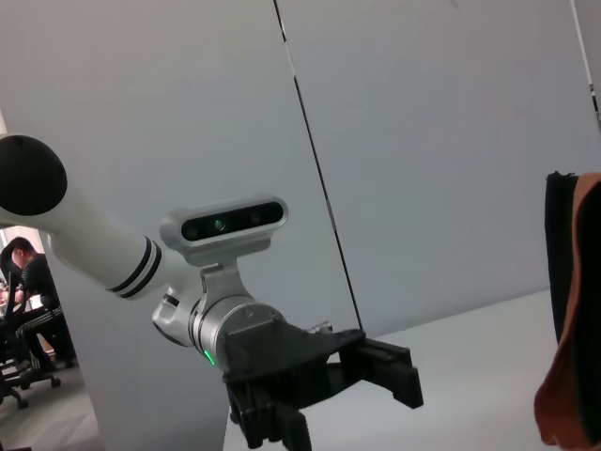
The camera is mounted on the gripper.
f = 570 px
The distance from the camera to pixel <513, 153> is 796 mm.
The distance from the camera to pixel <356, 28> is 774 mm.
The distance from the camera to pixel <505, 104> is 788 mm.
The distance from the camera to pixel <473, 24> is 775 mm.
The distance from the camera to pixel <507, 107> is 789 mm.
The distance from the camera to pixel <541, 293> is 822 mm.
